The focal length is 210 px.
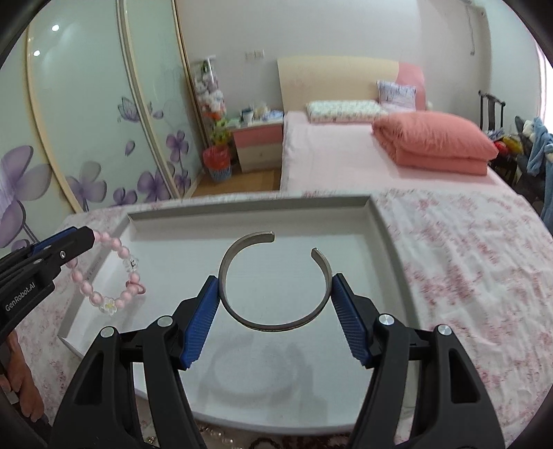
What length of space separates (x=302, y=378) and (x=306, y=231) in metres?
0.148

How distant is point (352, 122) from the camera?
1.432 metres

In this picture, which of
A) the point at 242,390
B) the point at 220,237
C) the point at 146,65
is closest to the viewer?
the point at 242,390

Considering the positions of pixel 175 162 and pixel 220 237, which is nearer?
pixel 220 237

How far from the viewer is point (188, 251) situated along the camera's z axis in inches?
9.06

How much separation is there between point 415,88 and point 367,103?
621mm

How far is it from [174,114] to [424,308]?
6.416 feet

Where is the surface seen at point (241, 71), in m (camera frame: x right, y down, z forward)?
(-0.326, -1.446, 1.623)

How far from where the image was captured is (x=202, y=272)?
0.673 feet

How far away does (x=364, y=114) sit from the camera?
54.43 inches

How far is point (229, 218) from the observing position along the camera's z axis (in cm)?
24.4

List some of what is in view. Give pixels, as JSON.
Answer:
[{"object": "bracelet", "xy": [118, 280]}, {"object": "silver open cuff bangle", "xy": [273, 319]}, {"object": "pink floral cloth", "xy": [467, 249]}]

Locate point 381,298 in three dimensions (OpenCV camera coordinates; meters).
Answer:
(0.088, 0.062, 0.156)

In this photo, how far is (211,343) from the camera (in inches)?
5.79

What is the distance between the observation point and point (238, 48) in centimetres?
146.7

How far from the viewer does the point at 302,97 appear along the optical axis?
1705 millimetres

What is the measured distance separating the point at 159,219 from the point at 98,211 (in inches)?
11.07

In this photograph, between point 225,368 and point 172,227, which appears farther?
point 172,227
